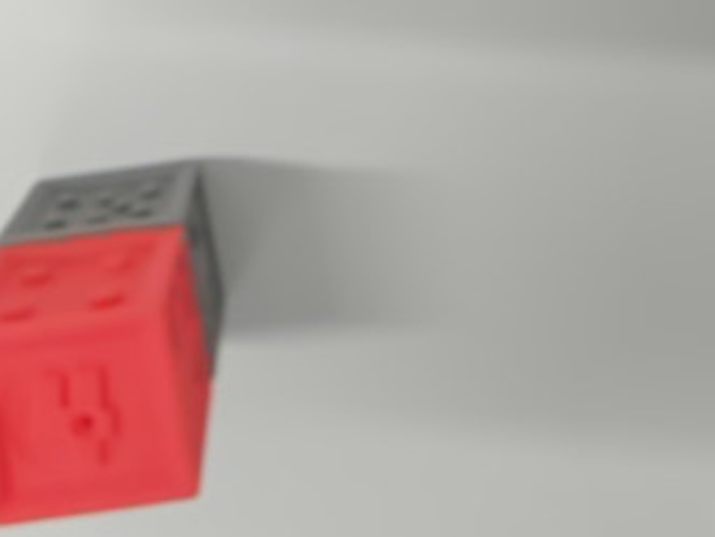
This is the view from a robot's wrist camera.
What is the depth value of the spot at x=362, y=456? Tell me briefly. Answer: I'd estimate 15.5 inches.
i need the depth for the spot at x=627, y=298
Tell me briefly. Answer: 14.8 inches.
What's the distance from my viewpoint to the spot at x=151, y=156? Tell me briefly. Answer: 13.7 inches.
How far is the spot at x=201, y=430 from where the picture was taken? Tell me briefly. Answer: Its depth is about 11.4 inches.
